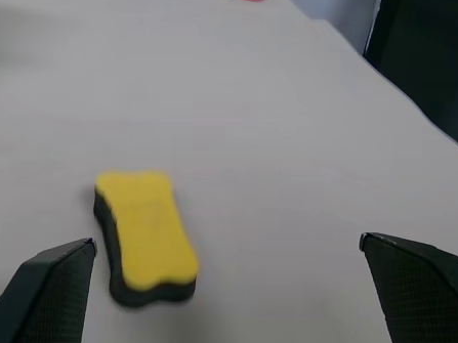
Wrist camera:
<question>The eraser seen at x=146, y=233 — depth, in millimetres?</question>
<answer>173 mm from the camera.</answer>
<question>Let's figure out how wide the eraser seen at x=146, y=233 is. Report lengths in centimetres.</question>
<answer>My estimate is 3.5 cm.</answer>
